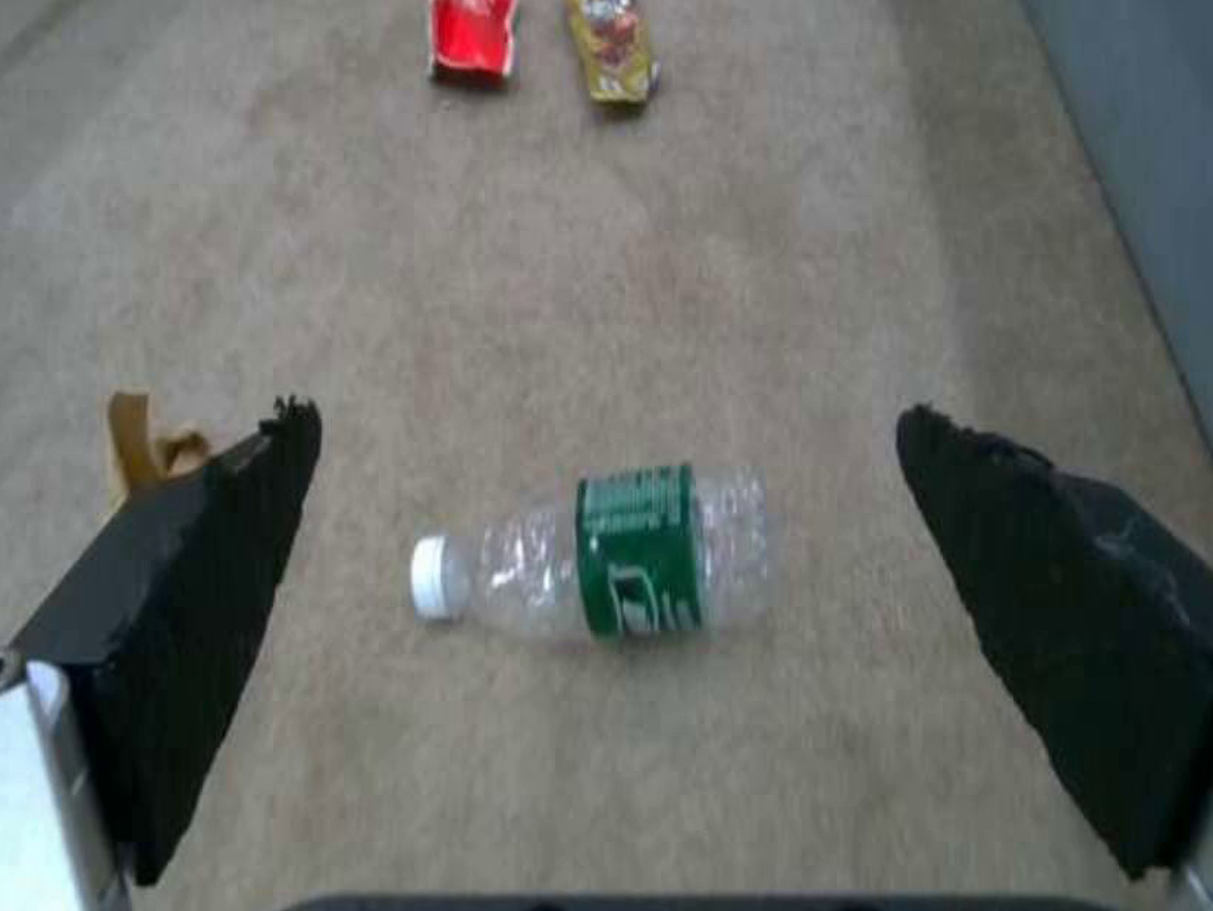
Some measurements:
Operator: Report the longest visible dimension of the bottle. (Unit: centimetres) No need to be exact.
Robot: Approx. 18 cm.
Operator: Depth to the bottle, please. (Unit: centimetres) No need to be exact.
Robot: Approx. 32 cm.
